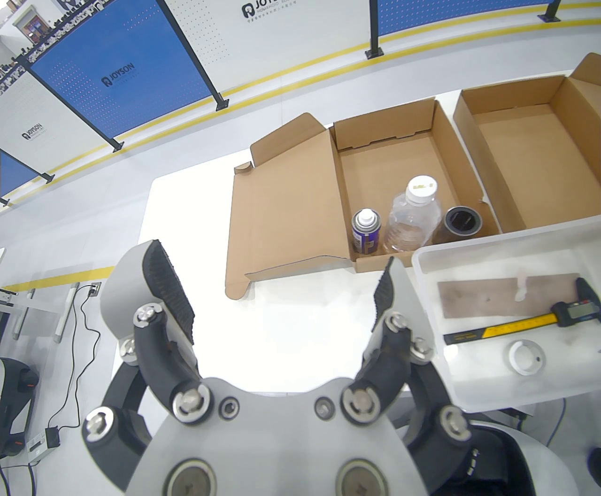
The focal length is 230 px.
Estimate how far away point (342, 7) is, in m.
1.629
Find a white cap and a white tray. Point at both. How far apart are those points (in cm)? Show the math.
White cap: pixel (422, 188), depth ≈ 24.8 cm
White tray: pixel (476, 376), depth ≈ 30.7 cm
Gap across the image ≈ 28.1 cm
Depth gap = 30.7 - 24.8 = 5.9 cm
Distance = √(gap across the image² + depth gap²) = √(28.1² + 5.9²) = 28.7 cm
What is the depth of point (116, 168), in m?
2.388
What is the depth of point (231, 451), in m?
0.053
